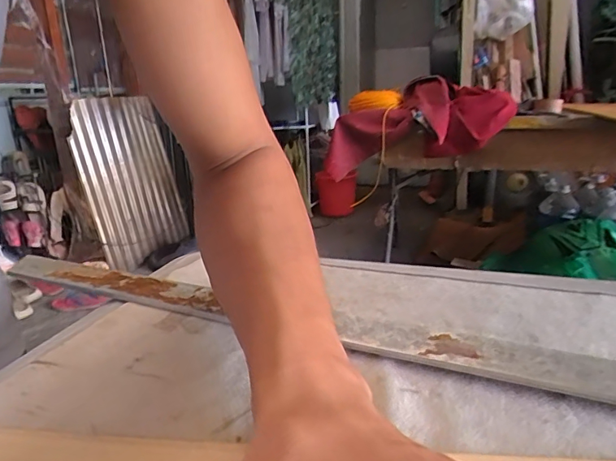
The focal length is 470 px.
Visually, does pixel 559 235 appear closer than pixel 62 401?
No

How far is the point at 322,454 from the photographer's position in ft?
0.447

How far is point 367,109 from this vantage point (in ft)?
6.281

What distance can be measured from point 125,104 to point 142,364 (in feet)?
8.955

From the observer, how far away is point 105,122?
2.496 meters

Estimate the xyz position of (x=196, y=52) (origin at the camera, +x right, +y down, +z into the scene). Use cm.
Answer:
(-6.2, -9.9, 26.1)

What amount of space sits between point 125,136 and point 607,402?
2.777 meters

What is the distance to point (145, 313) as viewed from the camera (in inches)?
13.55

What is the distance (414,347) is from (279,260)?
100 mm

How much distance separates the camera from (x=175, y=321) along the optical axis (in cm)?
33.2

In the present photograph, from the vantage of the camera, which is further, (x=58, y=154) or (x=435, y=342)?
(x=58, y=154)

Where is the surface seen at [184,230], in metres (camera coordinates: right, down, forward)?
(-0.761, 0.003, 2.900)

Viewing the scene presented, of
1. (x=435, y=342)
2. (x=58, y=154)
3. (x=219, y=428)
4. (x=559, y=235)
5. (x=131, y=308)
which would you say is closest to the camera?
(x=219, y=428)

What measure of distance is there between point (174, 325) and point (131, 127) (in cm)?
265.7

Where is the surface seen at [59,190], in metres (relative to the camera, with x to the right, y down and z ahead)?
(-1.346, -0.218, 2.544)

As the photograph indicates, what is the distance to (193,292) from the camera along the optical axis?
1.203 feet

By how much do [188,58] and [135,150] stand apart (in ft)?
8.786

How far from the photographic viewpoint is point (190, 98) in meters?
0.277

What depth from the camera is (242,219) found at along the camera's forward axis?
10.82 inches

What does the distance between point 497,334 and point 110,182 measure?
2521 millimetres

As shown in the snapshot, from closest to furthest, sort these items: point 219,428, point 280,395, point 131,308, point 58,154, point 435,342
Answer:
point 280,395 → point 219,428 → point 435,342 → point 131,308 → point 58,154

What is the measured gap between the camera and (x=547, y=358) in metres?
0.262

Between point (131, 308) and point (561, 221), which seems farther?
point (561, 221)
